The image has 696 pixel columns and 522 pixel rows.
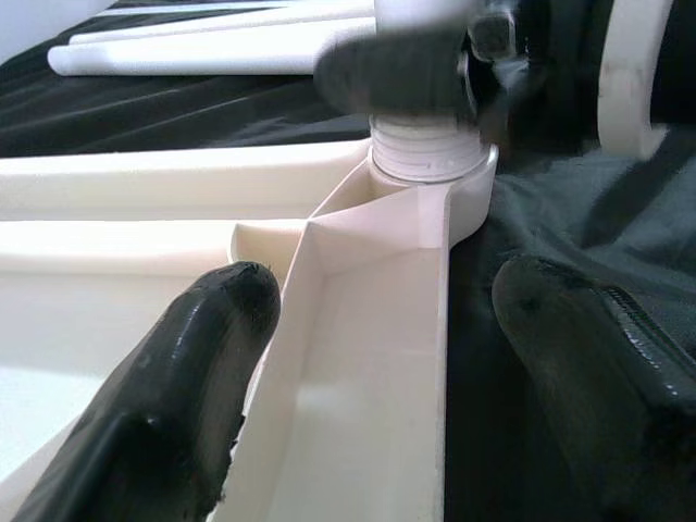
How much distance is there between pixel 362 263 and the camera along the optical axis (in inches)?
7.50

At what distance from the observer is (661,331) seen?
0.07 metres

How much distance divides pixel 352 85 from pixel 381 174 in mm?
52

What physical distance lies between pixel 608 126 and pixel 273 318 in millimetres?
92

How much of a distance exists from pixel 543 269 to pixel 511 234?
5.40 inches

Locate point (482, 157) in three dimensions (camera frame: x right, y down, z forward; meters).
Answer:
(0.054, -0.042, 0.181)

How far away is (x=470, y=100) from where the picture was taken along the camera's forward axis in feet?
0.39

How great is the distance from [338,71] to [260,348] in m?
0.10

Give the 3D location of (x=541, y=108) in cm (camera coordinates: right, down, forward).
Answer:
(4.8, -3.8, 11.1)

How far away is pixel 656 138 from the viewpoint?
110 mm

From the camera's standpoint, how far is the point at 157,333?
0.07 m

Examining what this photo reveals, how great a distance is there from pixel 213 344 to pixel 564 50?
0.332ft

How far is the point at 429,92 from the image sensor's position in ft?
0.41

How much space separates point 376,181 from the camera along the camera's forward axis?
19.2 cm

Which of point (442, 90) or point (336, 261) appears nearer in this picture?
point (442, 90)

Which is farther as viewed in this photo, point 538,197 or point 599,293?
point 538,197

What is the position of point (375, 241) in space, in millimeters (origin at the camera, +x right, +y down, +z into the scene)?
(10, -7, 188)

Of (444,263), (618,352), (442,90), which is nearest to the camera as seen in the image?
(618,352)

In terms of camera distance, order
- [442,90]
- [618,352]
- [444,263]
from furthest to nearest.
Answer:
[444,263]
[442,90]
[618,352]

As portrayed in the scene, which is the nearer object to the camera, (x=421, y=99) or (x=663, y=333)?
(x=663, y=333)

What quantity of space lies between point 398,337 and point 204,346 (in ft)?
0.35

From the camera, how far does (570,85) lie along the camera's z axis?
0.346 ft

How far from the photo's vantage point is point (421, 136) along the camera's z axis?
0.540 feet
